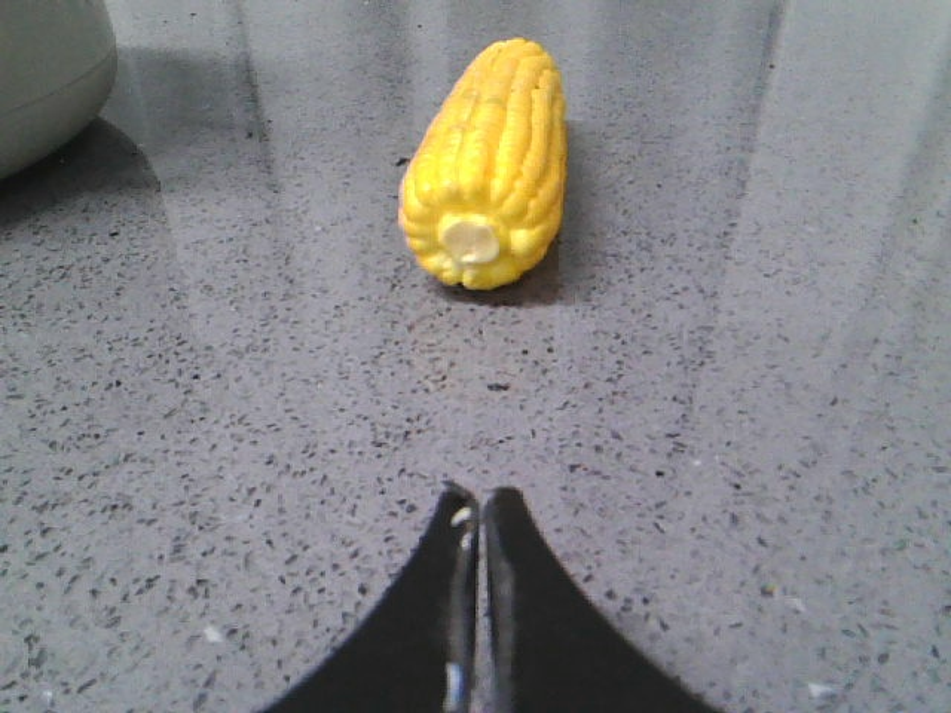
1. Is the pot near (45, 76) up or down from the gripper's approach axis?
Up
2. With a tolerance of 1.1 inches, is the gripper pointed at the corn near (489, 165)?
No
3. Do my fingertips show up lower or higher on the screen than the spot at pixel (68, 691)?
Higher
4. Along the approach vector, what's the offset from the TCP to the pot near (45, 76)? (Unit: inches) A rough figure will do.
8 inches
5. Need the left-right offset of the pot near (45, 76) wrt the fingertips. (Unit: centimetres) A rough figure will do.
Left by 17 centimetres
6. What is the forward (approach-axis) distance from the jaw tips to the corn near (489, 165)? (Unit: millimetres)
121 millimetres
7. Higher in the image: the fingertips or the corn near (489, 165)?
The corn near (489, 165)
